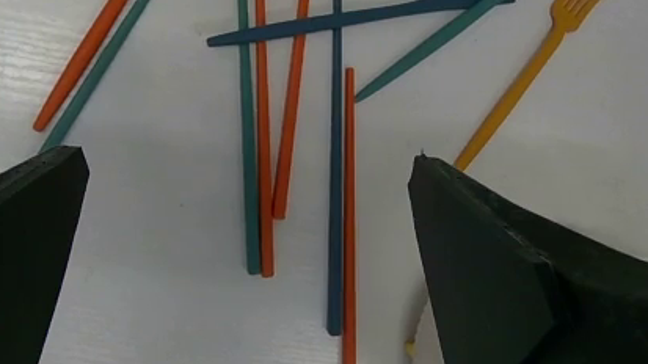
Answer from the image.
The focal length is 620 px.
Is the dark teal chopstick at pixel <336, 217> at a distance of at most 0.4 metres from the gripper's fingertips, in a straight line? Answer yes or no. yes
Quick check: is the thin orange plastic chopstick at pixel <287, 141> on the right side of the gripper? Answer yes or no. yes
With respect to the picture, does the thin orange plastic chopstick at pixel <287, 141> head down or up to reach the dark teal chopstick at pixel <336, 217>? down
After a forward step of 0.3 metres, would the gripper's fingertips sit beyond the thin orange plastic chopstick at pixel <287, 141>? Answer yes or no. yes
